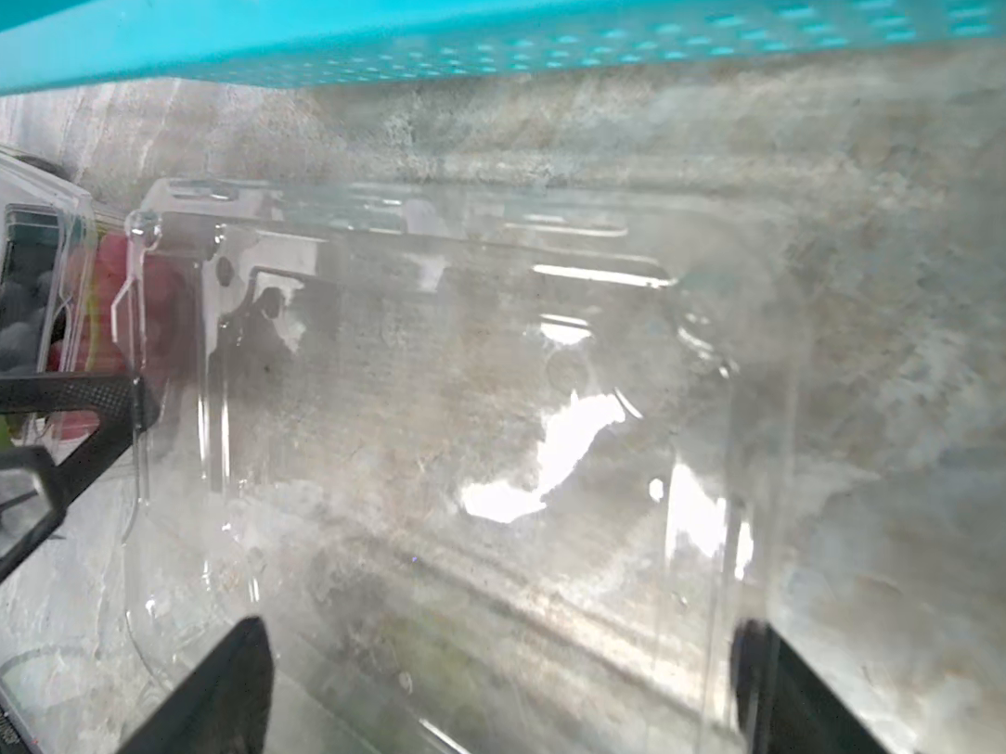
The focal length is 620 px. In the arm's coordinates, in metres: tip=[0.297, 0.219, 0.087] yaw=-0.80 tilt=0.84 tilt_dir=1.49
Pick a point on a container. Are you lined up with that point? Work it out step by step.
Container: at (466, 446)
Where the gripper would land if it went straight down: (713, 549)
Error right in the picture: about -0.081 m
Error up in the picture: about 0.019 m
Picture right, in the arm's axes = (cos(yaw), sin(yaw)) = (cos(-0.80), sin(-0.80)) = (0.697, -0.717)
Picture up, in the arm's axes = (-sin(yaw), cos(yaw)) = (0.717, 0.697)
Move = error right * picture right + error up * picture up = -0.081 * (0.697, -0.717) + 0.019 * (0.717, 0.697) = (-0.043, 0.071) m
Target = tip + move = (0.297, 0.219) + (-0.043, 0.071) = (0.254, 0.290) m
Length of the move = sqrt((-0.043)^2 + 0.071^2) = 0.083 m
Lined up (within 0.02 m)? 0.083 >= 0.02, so no
